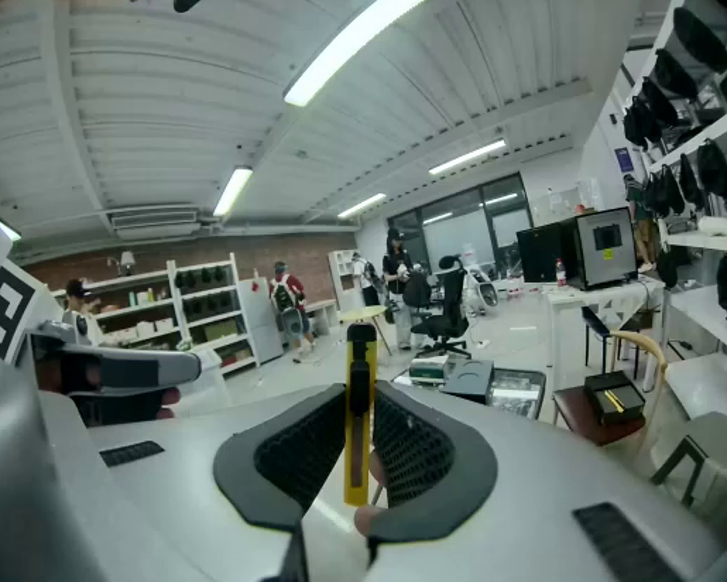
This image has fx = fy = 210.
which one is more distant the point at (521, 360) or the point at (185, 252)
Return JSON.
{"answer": "point at (185, 252)"}
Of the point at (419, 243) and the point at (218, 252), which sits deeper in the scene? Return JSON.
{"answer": "point at (419, 243)"}
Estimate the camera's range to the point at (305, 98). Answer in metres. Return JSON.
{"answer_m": 1.15}
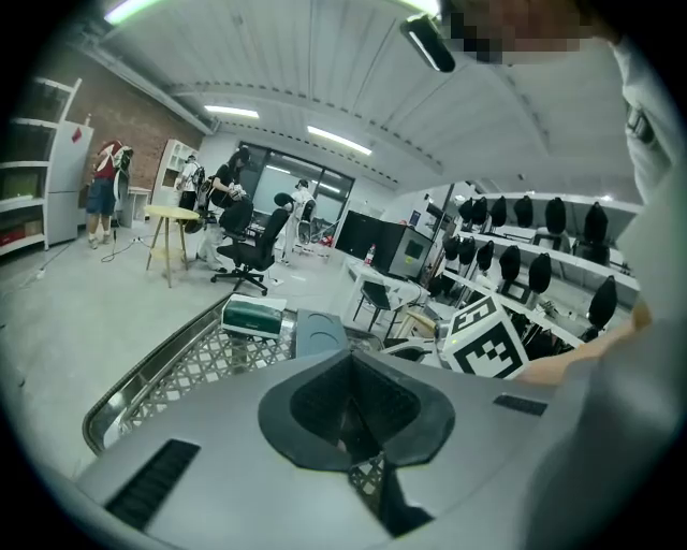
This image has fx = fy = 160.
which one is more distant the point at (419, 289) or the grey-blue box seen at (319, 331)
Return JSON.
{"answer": "point at (419, 289)"}
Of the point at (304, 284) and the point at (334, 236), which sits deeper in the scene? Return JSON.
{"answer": "point at (334, 236)"}
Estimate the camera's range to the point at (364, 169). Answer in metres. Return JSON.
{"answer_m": 3.96}
